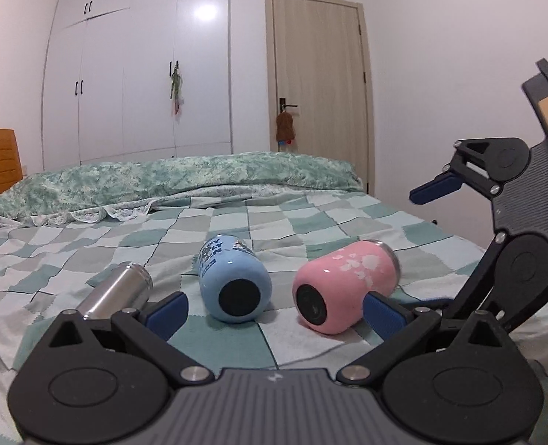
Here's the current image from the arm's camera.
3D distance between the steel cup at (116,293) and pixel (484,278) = 33 cm.
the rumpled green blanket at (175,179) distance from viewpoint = 91 cm.
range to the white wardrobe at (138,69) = 173 cm.
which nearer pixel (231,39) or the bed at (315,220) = The bed at (315,220).
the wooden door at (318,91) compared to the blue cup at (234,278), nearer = The blue cup.
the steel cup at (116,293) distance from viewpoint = 26 cm.
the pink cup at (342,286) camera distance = 25 cm.
